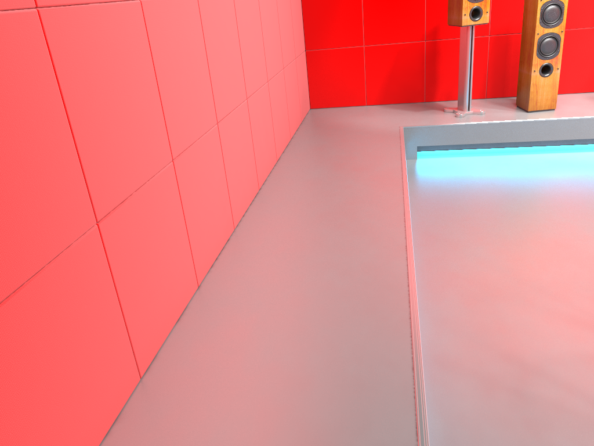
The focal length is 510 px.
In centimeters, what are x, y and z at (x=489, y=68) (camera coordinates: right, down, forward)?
(159, -127, 423)

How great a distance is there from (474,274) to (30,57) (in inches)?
75.8

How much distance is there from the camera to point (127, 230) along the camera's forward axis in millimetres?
1433

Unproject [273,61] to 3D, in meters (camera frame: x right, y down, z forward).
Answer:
(-0.15, -1.01, 3.22)

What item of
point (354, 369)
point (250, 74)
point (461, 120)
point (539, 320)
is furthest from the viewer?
point (461, 120)

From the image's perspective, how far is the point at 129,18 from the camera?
1460 mm

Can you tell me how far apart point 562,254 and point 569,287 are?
293 mm

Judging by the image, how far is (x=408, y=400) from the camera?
1.32m

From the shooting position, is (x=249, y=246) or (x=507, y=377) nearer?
(x=507, y=377)

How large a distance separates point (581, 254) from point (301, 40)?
2.80 m

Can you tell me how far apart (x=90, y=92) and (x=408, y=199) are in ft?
5.40

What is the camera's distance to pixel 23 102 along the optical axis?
3.40 ft

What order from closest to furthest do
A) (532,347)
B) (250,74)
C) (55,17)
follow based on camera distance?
(55,17), (532,347), (250,74)

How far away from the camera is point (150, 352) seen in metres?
1.55

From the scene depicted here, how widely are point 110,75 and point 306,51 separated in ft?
10.8

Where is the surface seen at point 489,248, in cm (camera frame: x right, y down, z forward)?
(94, 12, 252)

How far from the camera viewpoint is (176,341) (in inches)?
64.9

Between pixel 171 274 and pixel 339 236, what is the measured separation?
2.63 ft

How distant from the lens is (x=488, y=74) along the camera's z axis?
13.9ft

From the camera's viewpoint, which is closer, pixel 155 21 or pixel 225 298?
pixel 155 21

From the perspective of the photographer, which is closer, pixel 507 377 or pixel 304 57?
pixel 507 377

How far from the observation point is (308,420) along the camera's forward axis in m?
1.29

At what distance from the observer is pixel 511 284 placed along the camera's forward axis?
7.25ft
